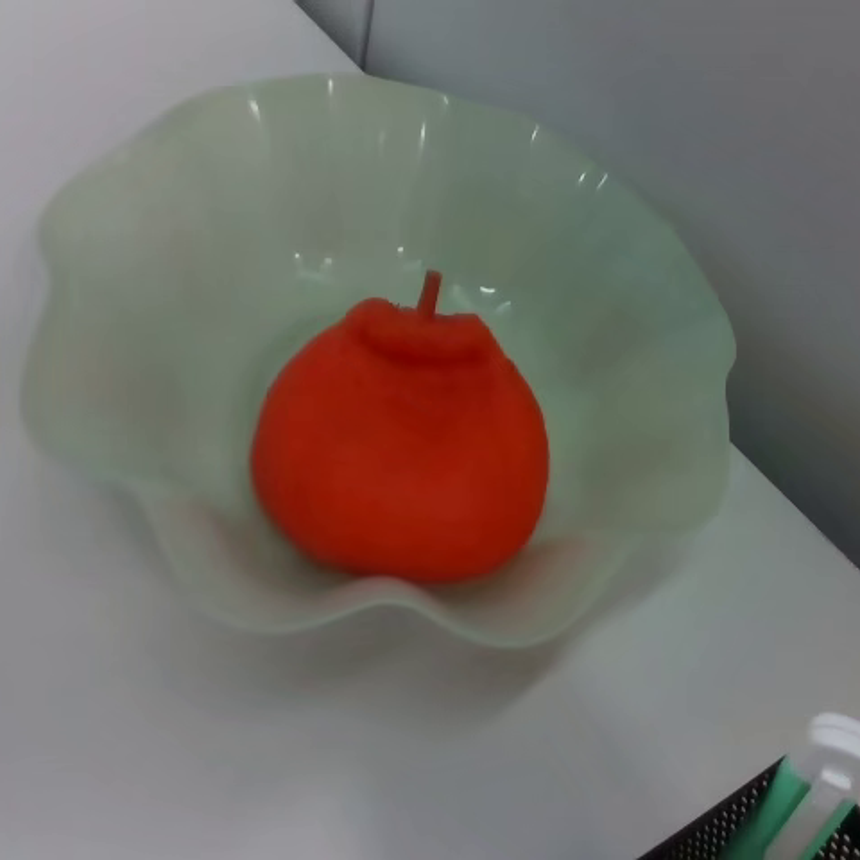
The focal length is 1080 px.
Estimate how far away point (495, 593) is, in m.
0.33
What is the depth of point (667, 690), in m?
0.35
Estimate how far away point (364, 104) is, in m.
0.39
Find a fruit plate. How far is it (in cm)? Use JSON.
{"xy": [282, 201], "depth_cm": 38.9}
